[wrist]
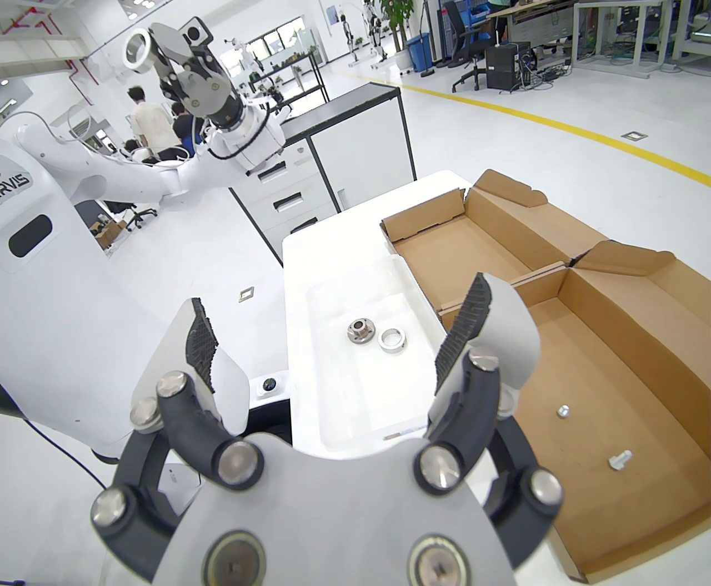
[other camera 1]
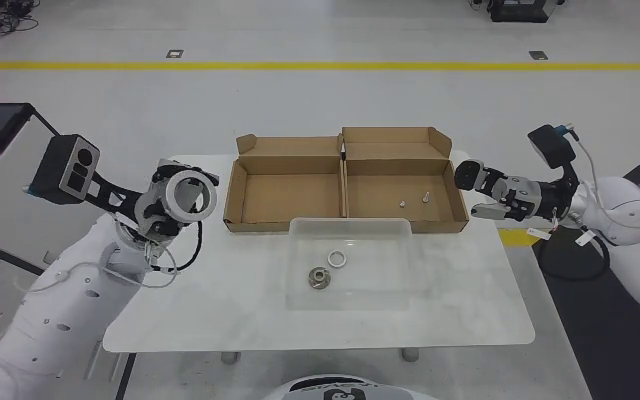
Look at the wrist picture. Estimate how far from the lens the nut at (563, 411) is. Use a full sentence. From where the picture was taken, the nut at (563, 411) is about 12.6 inches away.
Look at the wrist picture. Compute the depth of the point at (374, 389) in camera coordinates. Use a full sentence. From the lens, the point at (374, 389) is about 17.4 inches away.
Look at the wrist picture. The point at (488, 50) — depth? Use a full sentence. The point at (488, 50) sits 114.3 inches from the camera.
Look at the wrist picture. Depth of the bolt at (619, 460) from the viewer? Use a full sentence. The distance between the camera and the bolt at (619, 460) comes out to 10.5 inches.
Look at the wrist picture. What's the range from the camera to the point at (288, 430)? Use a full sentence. From the look of it, the point at (288, 430) is 34.2 inches from the camera.
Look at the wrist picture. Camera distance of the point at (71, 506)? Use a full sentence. The depth of the point at (71, 506) is 52.2 inches.
